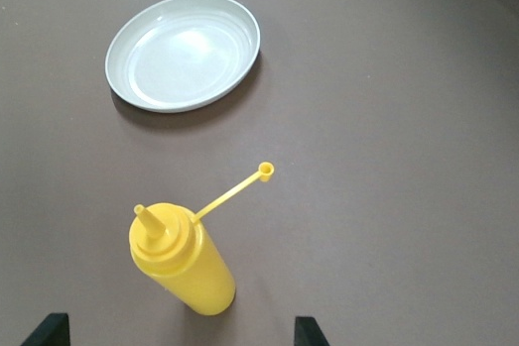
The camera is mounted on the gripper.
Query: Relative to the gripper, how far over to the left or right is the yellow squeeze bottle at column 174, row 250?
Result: Left by 0.4 inches.
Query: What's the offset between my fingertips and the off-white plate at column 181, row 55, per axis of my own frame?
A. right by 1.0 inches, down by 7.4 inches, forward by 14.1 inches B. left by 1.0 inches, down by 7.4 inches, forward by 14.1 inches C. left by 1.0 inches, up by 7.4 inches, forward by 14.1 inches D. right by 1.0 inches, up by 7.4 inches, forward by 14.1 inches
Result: C
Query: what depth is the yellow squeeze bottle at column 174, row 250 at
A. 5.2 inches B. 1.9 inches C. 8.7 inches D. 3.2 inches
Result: C
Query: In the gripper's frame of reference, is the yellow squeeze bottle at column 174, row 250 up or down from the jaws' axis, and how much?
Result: Up by 0.6 inches.
